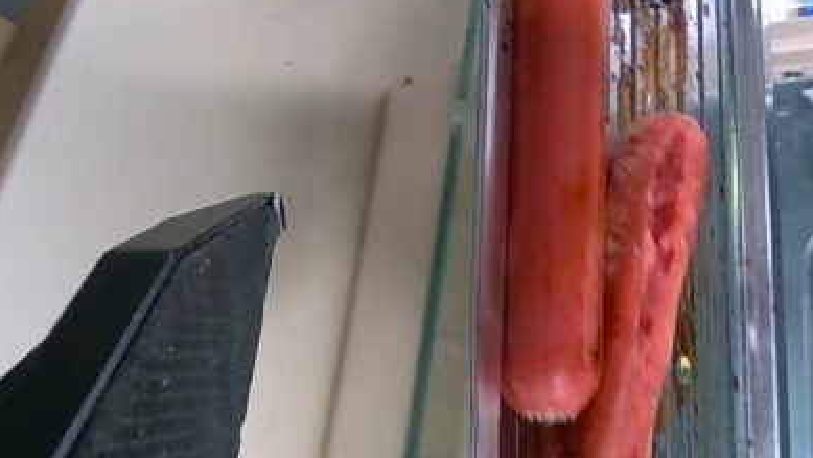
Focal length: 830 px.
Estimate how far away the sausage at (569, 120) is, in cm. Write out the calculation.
Real span ≈ 1.7 cm
Opposite edges: (513, 119), (605, 121)
Apparent span = √((605 − 513)² + (121 − 119)²) = 92 px
Distance from the camera = focal length × real span / apparent span = 830 × 1.7 / 92 = 15.3 cm
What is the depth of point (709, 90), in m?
0.230
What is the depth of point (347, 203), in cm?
22.5
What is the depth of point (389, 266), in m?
0.232
